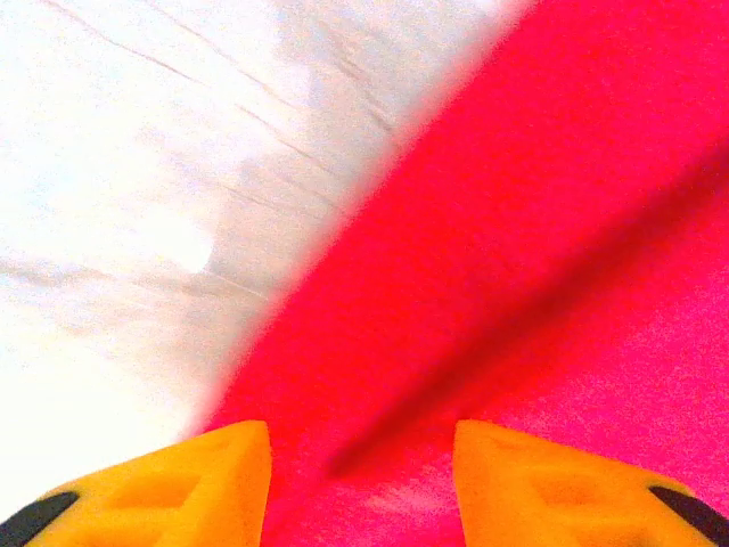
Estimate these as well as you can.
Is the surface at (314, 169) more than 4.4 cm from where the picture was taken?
yes
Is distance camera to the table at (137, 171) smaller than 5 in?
yes
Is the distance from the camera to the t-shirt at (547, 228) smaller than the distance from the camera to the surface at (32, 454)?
yes
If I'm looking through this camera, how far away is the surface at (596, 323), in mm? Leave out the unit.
87
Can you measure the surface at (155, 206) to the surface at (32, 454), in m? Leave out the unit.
0.078
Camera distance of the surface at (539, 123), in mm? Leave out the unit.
72
